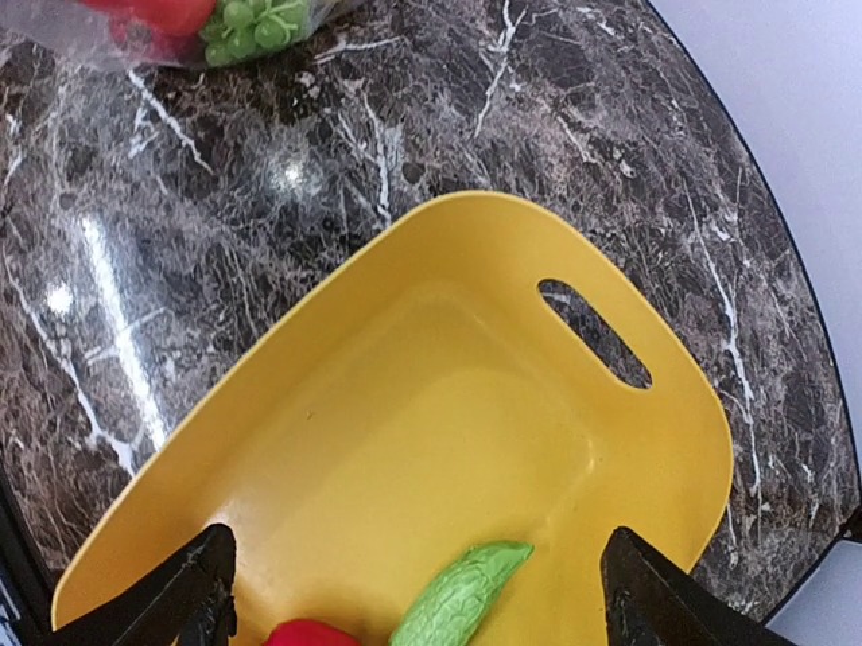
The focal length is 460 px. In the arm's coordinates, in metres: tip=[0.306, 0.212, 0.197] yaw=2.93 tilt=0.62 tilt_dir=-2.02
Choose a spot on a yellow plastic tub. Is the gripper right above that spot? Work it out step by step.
Yellow plastic tub: pixel (420, 416)
Going straight down, the gripper lands at: (373, 455)
Gap right in the picture: about 0.029 m
Gap up in the picture: about 0.024 m
Picture right, in the arm's axes = (cos(yaw), sin(yaw)) = (cos(2.93), sin(2.93)) = (-0.978, 0.210)
Picture up, in the arm's axes = (-sin(yaw), cos(yaw)) = (-0.210, -0.978)
Move = gap right * picture right + gap up * picture up = 0.029 * (-0.978, 0.210) + 0.024 * (-0.210, -0.978) = (-0.033, -0.017) m
Target = tip + move = (0.306, 0.212) + (-0.033, -0.017) = (0.273, 0.195) m
Distance to move = sqrt((-0.033)^2 + (-0.017)^2) = 0.037 m
Lined up (within 0.02 m)? 0.037 >= 0.02, so no
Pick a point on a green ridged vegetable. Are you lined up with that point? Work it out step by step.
Green ridged vegetable: pixel (450, 608)
Going straight down, the gripper lands at: (373, 455)
Gap right in the picture: about 0.040 m
Gap up in the picture: about -0.090 m
Picture right, in the arm's axes = (cos(yaw), sin(yaw)) = (cos(2.93), sin(2.93)) = (-0.978, 0.210)
Picture up, in the arm's axes = (-sin(yaw), cos(yaw)) = (-0.210, -0.978)
Move = gap right * picture right + gap up * picture up = 0.040 * (-0.978, 0.210) + (-0.090) * (-0.210, -0.978) = (-0.020, 0.096) m
Target = tip + move = (0.306, 0.212) + (-0.020, 0.096) = (0.286, 0.308) m
Distance to move = sqrt((-0.020)^2 + 0.096^2) = 0.098 m
Lined up (within 0.02 m)? 0.098 >= 0.02, so no
